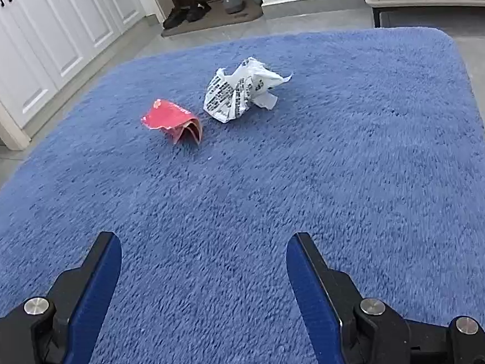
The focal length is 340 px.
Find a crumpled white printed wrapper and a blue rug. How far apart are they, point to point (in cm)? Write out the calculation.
Crumpled white printed wrapper: at (240, 91), depth ~ 33.1 cm
Blue rug: at (334, 173), depth ~ 25.4 cm
Offset in the image plane ~ 10.2 cm
Depth offset = 33.1 - 25.4 = 7.7 cm
Straight-line distance = sqrt(offset in the image plane**2 + depth offset**2) = sqrt(10.2**2 + 7.7**2) = 12.8 cm
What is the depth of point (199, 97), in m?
0.423
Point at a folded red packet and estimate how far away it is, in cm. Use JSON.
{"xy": [174, 121], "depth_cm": 34.2}
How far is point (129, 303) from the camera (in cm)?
23.4
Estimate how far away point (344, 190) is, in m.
0.239
